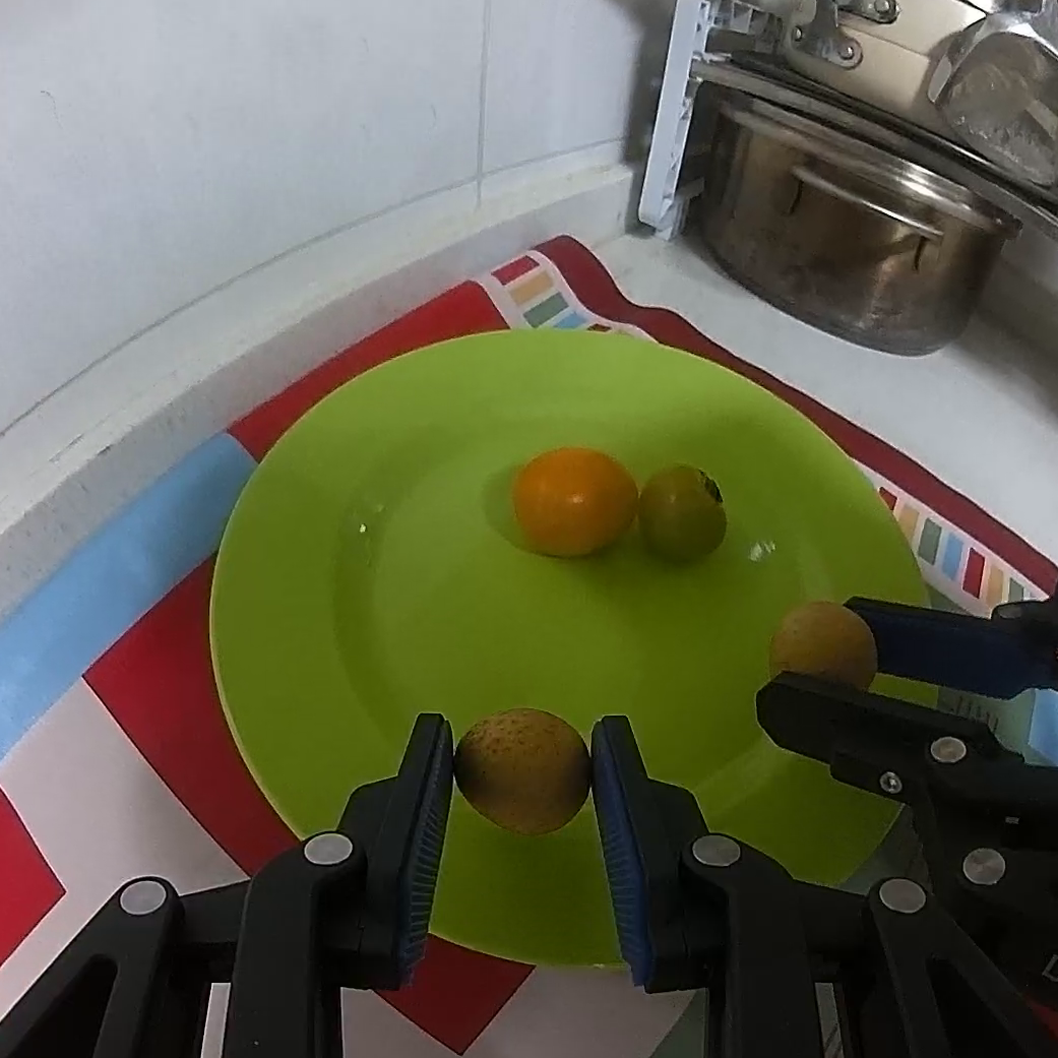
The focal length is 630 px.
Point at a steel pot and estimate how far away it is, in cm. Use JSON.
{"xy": [845, 232], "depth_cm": 25.1}
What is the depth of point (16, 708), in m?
0.14
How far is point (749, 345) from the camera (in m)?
0.28
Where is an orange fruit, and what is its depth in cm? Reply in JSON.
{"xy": [572, 501], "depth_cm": 17.7}
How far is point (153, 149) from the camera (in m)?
0.12
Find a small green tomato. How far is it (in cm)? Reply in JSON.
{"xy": [682, 513], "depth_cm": 17.8}
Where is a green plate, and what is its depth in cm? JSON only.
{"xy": [347, 659], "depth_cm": 16.0}
